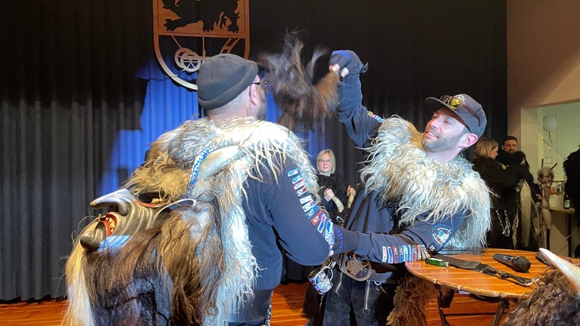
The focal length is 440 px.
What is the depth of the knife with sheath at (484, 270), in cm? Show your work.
Opposite edges: (433, 256), (534, 282)
Real span ≈ 40.4 cm
Span in the image = √((534 - 433)² + (282 - 256)²) = 104 px
Depth = focal length × real span / span in the image = 440 × 40.4 / 104 = 170.9 cm
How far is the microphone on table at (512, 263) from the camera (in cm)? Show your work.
Opposite edges: (493, 259), (531, 263)
Real span ≈ 14.8 cm
Span in the image = √((531 - 493)² + (263 - 259)²) = 38 px
Depth = focal length × real span / span in the image = 440 × 14.8 / 38 = 171.4 cm
